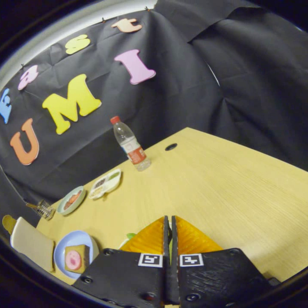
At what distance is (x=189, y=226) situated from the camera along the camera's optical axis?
0.113 meters

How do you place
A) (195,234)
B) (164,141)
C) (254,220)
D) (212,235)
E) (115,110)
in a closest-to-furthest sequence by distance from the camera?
(195,234) → (254,220) → (212,235) → (164,141) → (115,110)

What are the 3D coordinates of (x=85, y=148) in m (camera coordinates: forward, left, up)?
(0.797, 0.436, 0.040)

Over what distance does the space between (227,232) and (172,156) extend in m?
0.365

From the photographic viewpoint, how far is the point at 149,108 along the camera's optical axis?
801 millimetres

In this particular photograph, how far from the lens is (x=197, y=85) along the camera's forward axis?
0.747 metres

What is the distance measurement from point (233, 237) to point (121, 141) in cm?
44.9

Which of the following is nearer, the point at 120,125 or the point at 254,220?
the point at 254,220

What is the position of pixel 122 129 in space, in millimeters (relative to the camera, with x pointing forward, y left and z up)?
(469, 111, 98)

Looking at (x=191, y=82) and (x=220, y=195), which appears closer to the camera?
(x=220, y=195)

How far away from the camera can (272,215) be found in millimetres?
126

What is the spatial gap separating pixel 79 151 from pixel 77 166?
0.365ft

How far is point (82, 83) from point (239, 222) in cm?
103.1

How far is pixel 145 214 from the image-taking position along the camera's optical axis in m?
0.292

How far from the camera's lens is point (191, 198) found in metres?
0.266

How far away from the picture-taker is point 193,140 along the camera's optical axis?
53.3 cm

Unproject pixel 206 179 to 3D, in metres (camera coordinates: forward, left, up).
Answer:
(0.296, -0.118, -0.068)

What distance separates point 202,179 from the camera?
305 mm

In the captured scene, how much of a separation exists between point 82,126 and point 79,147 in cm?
14.9

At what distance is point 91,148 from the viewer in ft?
2.636

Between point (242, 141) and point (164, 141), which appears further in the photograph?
point (242, 141)

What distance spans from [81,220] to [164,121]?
0.753 meters

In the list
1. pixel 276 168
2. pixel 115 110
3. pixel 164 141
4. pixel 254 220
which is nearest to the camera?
pixel 254 220
